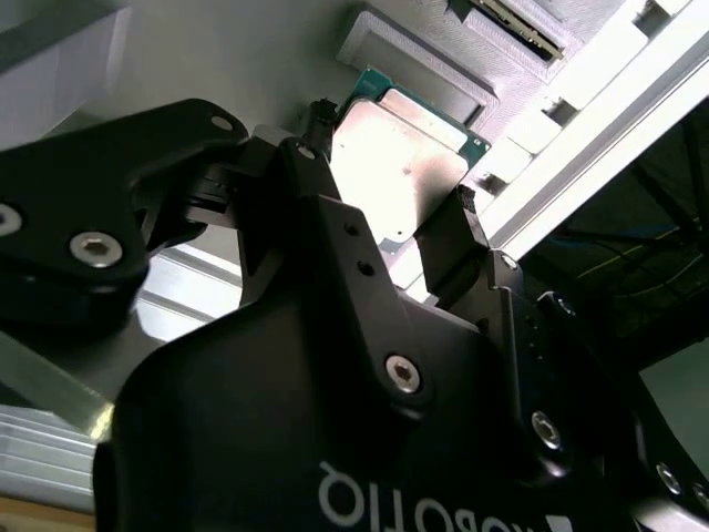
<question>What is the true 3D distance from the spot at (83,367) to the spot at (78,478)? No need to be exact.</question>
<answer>About 474 millimeters, straight-line.</answer>
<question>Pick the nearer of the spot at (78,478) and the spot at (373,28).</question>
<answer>The spot at (373,28).</answer>
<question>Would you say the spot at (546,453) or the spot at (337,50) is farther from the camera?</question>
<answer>The spot at (337,50) sits farther back.</answer>
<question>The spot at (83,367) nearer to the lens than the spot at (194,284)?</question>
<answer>Yes</answer>
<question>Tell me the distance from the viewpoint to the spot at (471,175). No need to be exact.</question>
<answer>The camera is 199 millimeters from the spot at (471,175).</answer>
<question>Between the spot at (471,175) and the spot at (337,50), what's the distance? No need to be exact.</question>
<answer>Estimated: 83 millimeters.</answer>
